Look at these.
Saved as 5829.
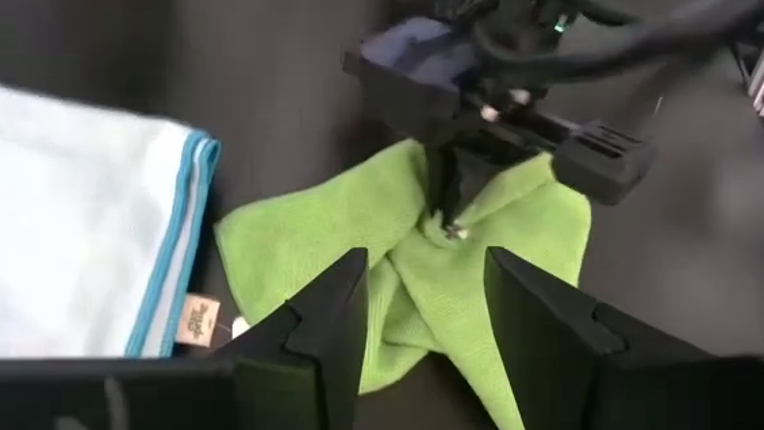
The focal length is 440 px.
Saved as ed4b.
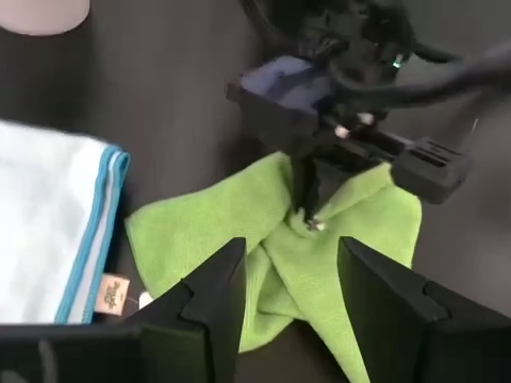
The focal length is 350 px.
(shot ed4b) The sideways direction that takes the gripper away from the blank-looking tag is right.
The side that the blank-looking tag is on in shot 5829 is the left.
